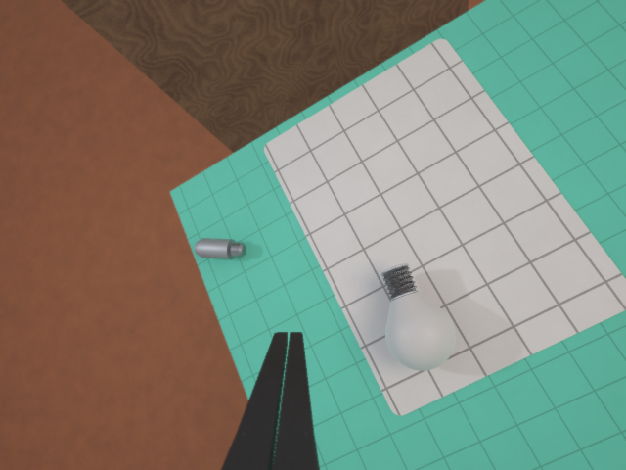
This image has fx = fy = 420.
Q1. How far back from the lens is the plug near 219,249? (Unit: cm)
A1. It's roughly 42.9 cm from the lens.

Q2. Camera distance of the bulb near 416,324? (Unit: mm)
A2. That's 327 mm.

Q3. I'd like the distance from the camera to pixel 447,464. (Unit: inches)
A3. Roughly 13.8 in from the viewpoint.

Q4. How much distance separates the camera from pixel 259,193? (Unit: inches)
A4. I'd estimate 17.9 in.

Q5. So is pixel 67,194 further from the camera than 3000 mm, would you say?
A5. Nope

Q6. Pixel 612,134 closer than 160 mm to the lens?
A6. Nope

